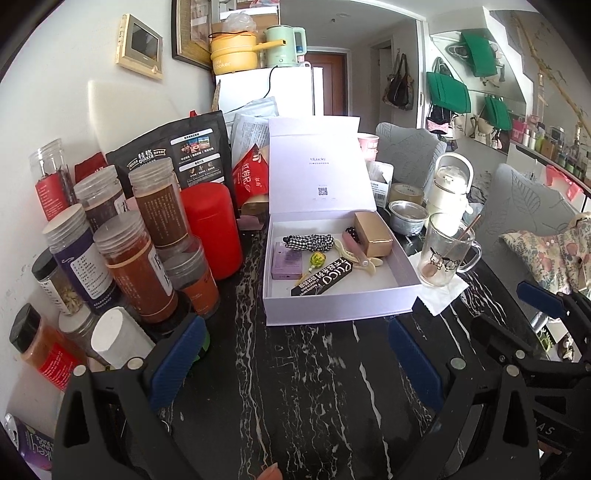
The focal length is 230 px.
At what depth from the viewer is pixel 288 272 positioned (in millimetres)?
370

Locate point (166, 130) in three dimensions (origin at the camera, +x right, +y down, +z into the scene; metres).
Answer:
(-0.232, -0.215, 0.321)

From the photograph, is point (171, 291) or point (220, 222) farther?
point (220, 222)

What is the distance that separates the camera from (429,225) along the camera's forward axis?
316mm

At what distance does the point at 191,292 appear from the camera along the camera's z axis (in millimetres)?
282

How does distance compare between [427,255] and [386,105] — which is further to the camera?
[386,105]

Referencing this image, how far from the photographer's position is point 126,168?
0.964ft

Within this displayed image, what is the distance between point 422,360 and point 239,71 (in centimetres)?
117.4

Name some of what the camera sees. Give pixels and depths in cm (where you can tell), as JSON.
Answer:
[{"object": "purple case", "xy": [286, 260], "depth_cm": 39.6}, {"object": "open lilac gift box", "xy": [332, 306], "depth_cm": 29.1}, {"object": "glass mug", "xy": [443, 251]}, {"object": "yellow-green sweet", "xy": [317, 260], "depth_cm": 38.5}, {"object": "gold box", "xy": [373, 229], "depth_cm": 39.1}, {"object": "black PUCO bar", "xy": [321, 282], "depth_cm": 34.5}]

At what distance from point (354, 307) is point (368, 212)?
22.2 cm

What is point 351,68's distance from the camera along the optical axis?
2743 mm

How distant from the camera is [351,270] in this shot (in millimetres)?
383

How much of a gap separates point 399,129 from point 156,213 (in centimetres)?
97.8

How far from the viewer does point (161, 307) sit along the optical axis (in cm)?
21.6

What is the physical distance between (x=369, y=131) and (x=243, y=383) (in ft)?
11.576

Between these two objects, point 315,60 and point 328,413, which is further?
point 315,60

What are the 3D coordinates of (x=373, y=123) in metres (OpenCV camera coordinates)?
(1.138, -1.814, 2.766)

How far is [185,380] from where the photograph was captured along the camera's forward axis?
0.779 ft
